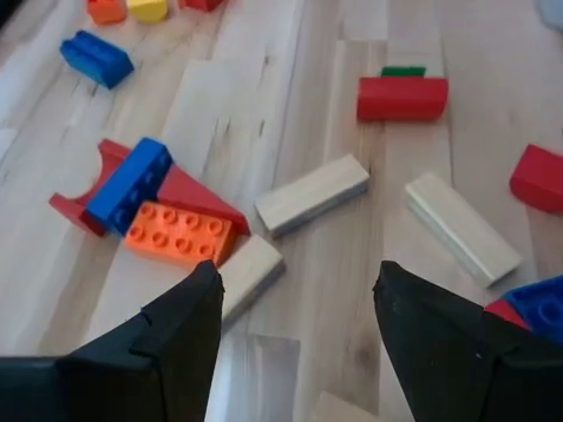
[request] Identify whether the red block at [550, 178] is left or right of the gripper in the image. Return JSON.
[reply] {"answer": "right"}
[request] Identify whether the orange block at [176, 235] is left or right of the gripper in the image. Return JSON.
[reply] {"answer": "left"}
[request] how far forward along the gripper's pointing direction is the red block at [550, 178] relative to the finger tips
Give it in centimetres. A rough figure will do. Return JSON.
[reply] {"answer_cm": 13}
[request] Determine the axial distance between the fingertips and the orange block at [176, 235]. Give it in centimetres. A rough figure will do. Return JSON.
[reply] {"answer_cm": 12}
